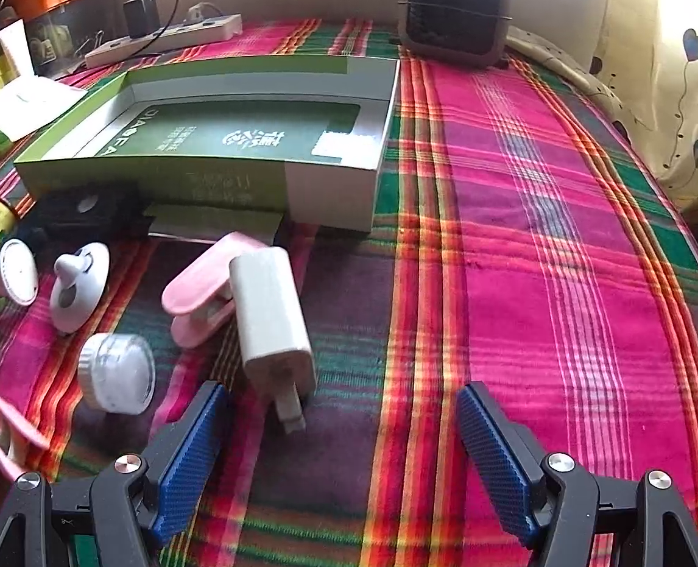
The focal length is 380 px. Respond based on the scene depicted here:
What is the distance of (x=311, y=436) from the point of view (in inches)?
4.45

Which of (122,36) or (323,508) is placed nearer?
(323,508)

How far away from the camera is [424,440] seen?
0.113 meters

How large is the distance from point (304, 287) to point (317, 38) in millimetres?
390

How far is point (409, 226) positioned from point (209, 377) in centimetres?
11.0

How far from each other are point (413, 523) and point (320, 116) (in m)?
0.240

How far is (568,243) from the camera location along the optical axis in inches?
6.75

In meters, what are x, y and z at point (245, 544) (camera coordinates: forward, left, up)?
(0.090, 0.031, -0.078)

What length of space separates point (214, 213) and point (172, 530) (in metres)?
0.138

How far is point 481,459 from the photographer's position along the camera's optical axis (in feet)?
0.298

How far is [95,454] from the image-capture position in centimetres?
10.2

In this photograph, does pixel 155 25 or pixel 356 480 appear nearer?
pixel 356 480

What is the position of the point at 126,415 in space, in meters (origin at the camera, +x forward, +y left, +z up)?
(0.112, 0.080, -0.047)

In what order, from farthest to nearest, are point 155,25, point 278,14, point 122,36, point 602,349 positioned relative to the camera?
point 122,36
point 278,14
point 155,25
point 602,349

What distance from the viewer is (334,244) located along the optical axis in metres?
0.166

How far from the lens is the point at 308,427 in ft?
0.378

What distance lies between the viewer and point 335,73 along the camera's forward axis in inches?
9.80

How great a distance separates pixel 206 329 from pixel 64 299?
2.67 inches

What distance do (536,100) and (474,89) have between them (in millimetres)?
65

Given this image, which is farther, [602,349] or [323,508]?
[602,349]

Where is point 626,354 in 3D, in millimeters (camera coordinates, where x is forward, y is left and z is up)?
(131, -123, -31)

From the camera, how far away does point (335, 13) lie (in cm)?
49.1

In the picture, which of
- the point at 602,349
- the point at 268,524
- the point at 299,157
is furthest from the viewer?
the point at 299,157
